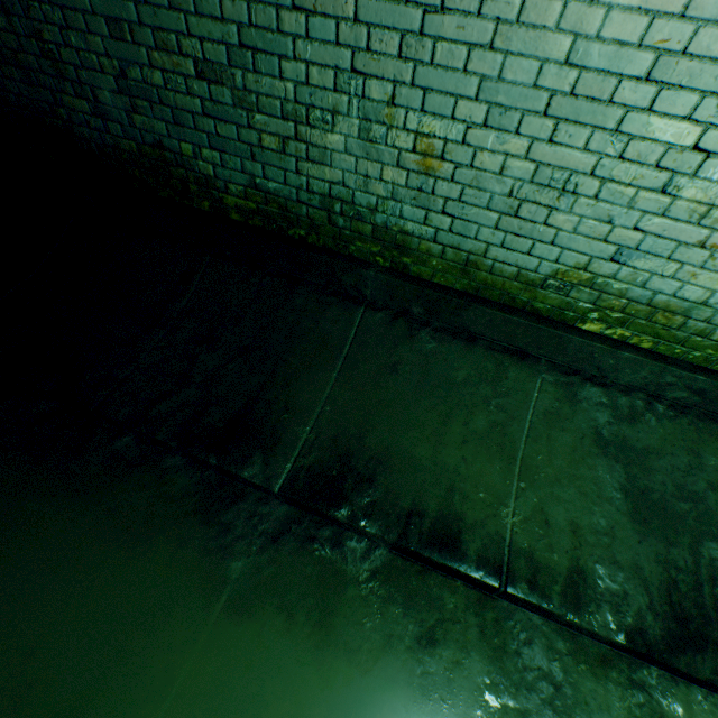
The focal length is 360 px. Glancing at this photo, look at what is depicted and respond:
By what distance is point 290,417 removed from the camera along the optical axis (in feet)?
7.38

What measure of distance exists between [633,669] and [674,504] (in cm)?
89

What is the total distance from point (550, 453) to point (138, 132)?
3419 mm

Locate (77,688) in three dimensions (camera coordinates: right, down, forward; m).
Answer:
(-1.16, 1.36, 1.48)

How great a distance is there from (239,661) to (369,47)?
2.86 metres

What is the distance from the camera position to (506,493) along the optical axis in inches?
81.5

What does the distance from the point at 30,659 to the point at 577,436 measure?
115 inches

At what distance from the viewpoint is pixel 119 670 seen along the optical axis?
1526 millimetres

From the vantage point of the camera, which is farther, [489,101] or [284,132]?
[284,132]

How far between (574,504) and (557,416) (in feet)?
1.67

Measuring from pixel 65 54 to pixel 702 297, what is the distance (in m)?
4.00

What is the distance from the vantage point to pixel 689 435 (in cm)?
217

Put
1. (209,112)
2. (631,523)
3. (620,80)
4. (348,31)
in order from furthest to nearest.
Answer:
(209,112)
(631,523)
(348,31)
(620,80)

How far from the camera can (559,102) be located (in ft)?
5.17

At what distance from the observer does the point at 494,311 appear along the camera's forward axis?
2.29m

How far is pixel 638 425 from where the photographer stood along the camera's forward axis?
2.21m

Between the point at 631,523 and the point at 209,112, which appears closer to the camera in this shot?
the point at 631,523

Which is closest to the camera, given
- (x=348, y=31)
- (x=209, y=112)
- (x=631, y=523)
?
(x=348, y=31)

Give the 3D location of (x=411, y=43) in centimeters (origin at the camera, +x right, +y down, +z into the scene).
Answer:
(23, -142, 162)

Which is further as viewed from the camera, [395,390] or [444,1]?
[395,390]

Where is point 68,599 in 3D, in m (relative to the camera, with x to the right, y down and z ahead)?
(-1.34, 1.11, 1.66)

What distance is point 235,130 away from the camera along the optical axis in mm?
2193

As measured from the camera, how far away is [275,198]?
2416mm
